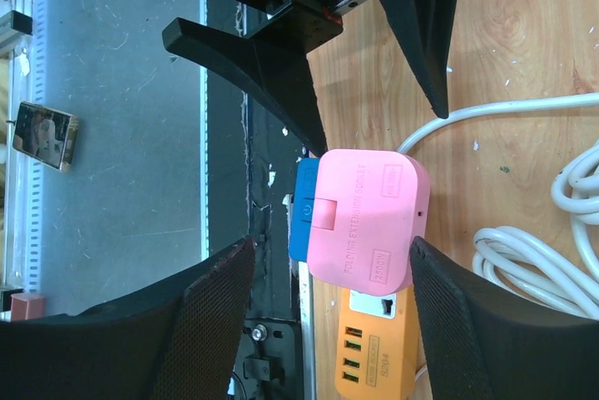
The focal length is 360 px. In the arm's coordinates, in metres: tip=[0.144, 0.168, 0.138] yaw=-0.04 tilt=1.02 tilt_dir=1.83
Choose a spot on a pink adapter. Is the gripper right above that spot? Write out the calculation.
Pink adapter: at (372, 189)
Spot straight below the gripper: (350, 243)
Offset right in the image ≈ 0.011 m
Offset up in the image ≈ 0.024 m
Image right, in the arm's axes = (cos(yaw), sin(yaw)) = (cos(-0.04), sin(-0.04)) = (0.999, -0.040)
Image up, in the arm's axes = (-sin(yaw), cos(yaw)) = (0.040, 0.999)
Move = offset right · image right + offset up · image up = 0.011 · (0.999, -0.040) + 0.024 · (0.040, 0.999) = (0.012, 0.024) m
Target = tip + move = (0.144, 0.168) + (0.012, 0.024) = (0.156, 0.192) m
Length of the move = √(0.012² + 0.024²) = 0.027 m
Lined up (within 0.02 m)? 0.027 ≥ 0.02, so no
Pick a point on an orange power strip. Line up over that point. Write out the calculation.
Orange power strip: at (377, 337)
Spot straight below the gripper: (350, 243)
Offset right in the image ≈ -0.016 m (measured parallel to the ground, though from here the point appears right of the landing spot)
Offset up in the image ≈ -0.066 m
Image right, in the arm's axes = (cos(yaw), sin(yaw)) = (cos(-0.04), sin(-0.04)) = (0.999, -0.040)
Image up, in the arm's axes = (-sin(yaw), cos(yaw)) = (0.040, 0.999)
Move = offset right · image right + offset up · image up = -0.016 · (0.999, -0.040) + (-0.066) · (0.040, 0.999) = (-0.019, -0.065) m
Target = tip + move = (0.144, 0.168) + (-0.019, -0.065) = (0.125, 0.103) m
Length of the move = √((-0.019)² + (-0.065)²) = 0.068 m
Lined up to begin with (within 0.02 m)? 0.068 ≥ 0.02, so no
